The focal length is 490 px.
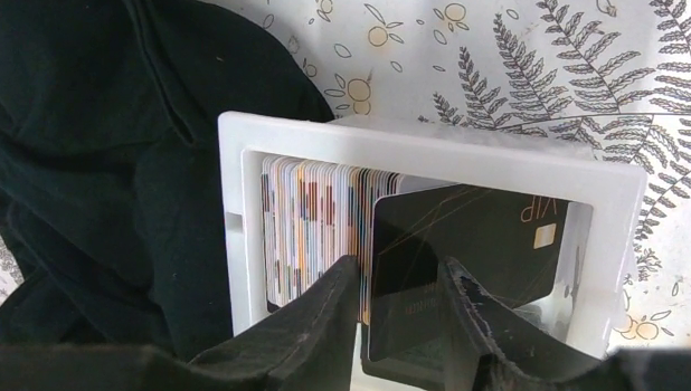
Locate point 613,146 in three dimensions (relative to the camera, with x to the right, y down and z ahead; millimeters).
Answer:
(101, -18, 173)

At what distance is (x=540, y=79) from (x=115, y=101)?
6.40 inches

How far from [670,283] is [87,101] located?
0.24 meters

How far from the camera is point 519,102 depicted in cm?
18.4

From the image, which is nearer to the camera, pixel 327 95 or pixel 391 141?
pixel 391 141

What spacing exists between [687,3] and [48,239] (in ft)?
0.87

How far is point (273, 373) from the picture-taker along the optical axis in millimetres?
59

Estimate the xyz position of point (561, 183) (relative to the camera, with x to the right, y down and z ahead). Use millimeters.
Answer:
(54, -3, 115)

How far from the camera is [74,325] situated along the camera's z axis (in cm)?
25.9

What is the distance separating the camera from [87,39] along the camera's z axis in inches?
7.74

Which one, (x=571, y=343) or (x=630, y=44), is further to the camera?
(x=630, y=44)

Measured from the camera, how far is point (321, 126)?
141 mm

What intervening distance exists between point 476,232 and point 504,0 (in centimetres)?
9.1

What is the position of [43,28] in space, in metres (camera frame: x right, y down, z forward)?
(-0.111, -0.062, 0.193)

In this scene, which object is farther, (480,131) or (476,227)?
(480,131)

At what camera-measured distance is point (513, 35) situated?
17.8 cm

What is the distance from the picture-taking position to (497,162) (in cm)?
12.1

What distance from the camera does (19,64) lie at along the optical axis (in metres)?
0.19

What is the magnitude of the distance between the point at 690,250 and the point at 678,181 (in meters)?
0.03

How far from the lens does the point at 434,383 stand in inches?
9.26

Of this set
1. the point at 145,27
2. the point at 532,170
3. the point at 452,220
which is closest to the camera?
the point at 532,170

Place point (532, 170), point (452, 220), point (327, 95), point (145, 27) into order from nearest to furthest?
point (532, 170) → point (452, 220) → point (145, 27) → point (327, 95)

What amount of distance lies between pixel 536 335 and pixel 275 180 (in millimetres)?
94
